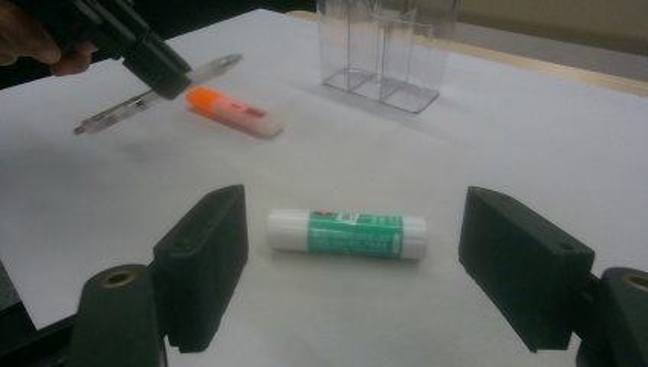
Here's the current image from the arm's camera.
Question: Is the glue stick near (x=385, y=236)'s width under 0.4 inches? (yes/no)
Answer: No.

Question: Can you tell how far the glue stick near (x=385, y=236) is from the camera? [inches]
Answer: About 7.7 inches.

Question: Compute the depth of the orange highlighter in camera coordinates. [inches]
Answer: About 13.0 inches.

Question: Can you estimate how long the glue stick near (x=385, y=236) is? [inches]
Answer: About 3.7 inches.

